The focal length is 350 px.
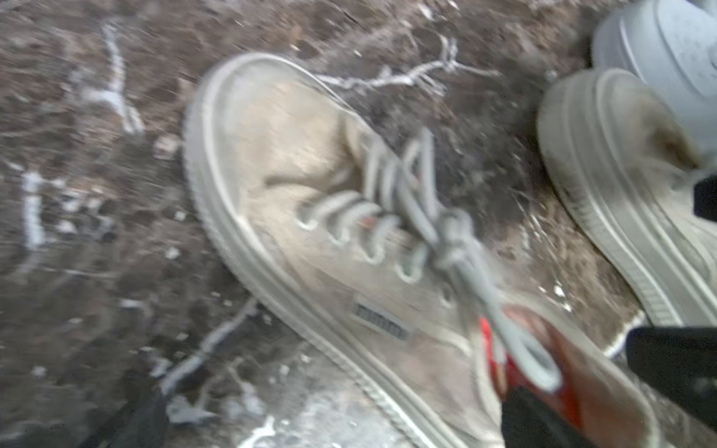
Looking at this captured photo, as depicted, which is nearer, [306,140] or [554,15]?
[306,140]

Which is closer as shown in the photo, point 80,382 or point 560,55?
point 80,382

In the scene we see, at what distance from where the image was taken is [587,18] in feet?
1.16

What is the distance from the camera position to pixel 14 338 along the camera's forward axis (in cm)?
14.5

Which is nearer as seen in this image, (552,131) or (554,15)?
(552,131)

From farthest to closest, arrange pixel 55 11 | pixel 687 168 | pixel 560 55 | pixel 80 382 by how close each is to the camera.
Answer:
1. pixel 560 55
2. pixel 687 168
3. pixel 55 11
4. pixel 80 382

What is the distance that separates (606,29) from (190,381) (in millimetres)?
412

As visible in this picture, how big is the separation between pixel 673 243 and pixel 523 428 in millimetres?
209

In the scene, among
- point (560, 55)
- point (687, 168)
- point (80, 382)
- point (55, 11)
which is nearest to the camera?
point (80, 382)

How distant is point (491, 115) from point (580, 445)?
0.24 metres

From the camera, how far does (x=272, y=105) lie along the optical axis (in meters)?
0.16

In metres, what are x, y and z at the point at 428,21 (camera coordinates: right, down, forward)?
(0.056, -0.155, 0.283)

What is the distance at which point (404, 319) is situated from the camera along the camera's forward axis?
0.479ft

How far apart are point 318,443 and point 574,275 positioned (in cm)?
20.0

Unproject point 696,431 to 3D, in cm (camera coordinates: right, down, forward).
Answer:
(21.7, 12.5, 25.5)

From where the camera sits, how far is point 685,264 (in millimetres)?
233

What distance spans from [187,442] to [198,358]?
0.03 m

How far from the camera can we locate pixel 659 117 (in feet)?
0.85

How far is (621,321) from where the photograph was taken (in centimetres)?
26.2

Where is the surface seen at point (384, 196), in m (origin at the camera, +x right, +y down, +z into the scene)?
(0.011, -0.012, 0.154)

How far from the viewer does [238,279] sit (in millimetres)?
181

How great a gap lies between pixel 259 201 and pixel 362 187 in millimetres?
47

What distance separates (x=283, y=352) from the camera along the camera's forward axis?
18.3cm
